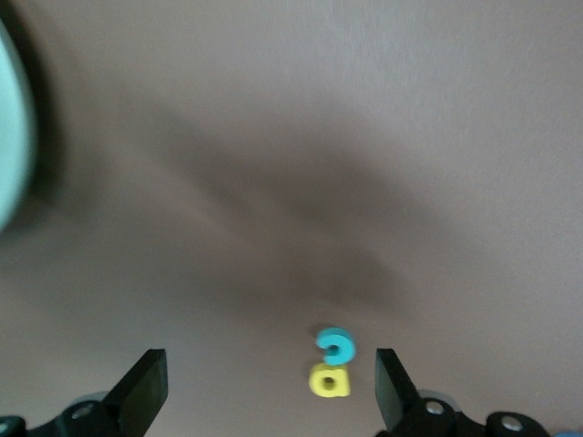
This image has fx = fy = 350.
Give the depth of pixel <44, 240> relative to the camera. [cm]
Answer:
23.2 cm
how far apart pixel <332, 86> and pixel <535, 86>
[cm]
Answer:
10.1 cm
Depth reading at pixel <553, 217> in cm?
Answer:
19.5 cm
Need depth of pixel <535, 86> from the camera. [cm]
Answer:
17.5 cm
